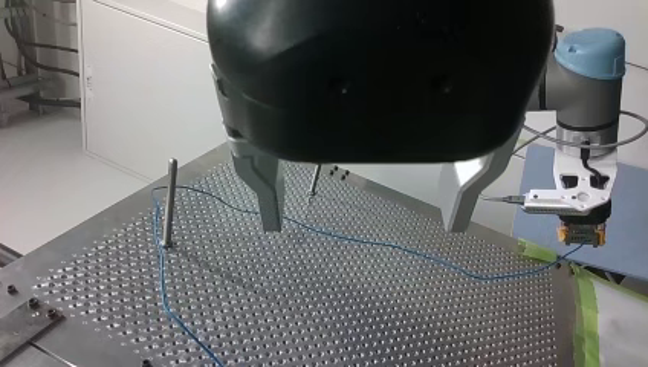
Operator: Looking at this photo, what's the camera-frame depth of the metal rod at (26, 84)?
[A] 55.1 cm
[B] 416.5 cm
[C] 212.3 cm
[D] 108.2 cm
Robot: [C] 212.3 cm
